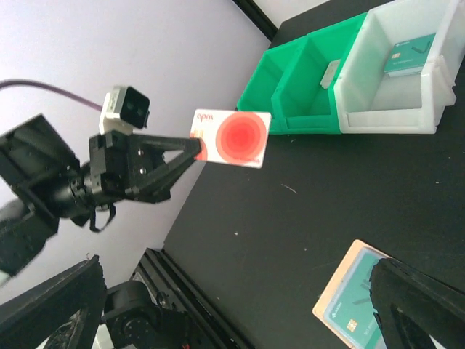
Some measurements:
Is the teal credit card at x=349, y=312 leftward or rightward of the gripper?

right

The green bin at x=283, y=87 left of the gripper?

nope

What's the along-axis gap between the gripper tips and the thin card at x=233, y=137?

19.6 centimeters

What is the remaining forward travel for the fingers to reach the teal credit card at x=349, y=312?

14.0 centimeters

Distance from the jaw tips to the green bin along the approach axis?

43.3 centimeters

